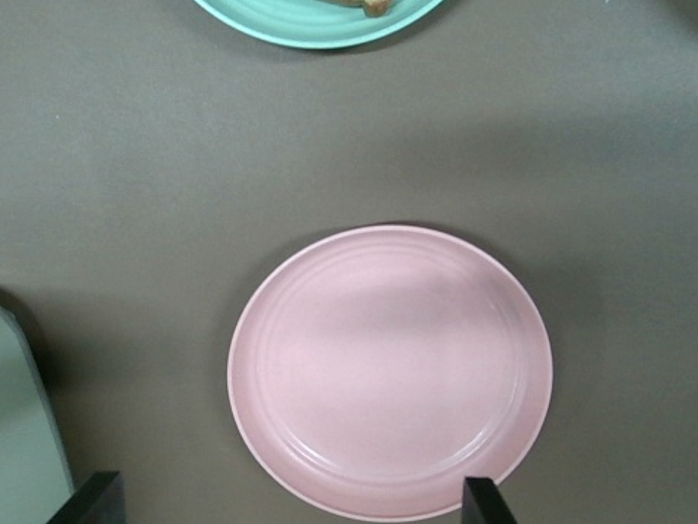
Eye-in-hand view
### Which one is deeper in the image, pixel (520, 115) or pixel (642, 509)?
pixel (642, 509)

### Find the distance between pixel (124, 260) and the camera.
35.8cm

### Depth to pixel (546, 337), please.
34.6cm

